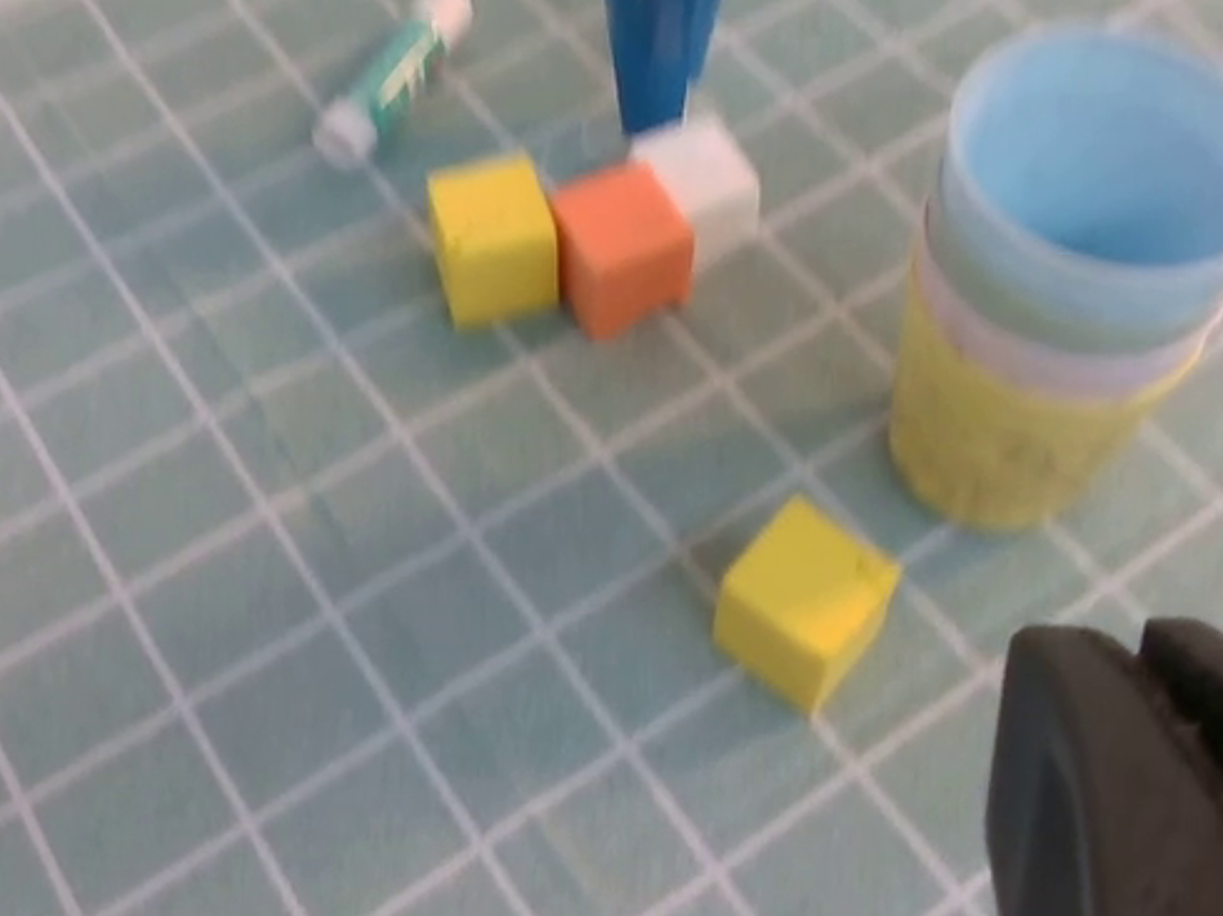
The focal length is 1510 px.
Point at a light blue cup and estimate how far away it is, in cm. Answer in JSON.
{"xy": [1114, 178], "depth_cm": 39.9}
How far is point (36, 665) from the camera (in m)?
0.435
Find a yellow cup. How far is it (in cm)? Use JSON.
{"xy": [992, 453], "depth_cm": 40.5}
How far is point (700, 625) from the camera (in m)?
0.440
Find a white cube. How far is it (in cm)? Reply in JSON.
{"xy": [697, 160], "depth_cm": 50.1}
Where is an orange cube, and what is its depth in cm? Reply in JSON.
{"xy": [625, 245], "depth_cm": 47.2}
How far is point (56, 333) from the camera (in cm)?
50.3
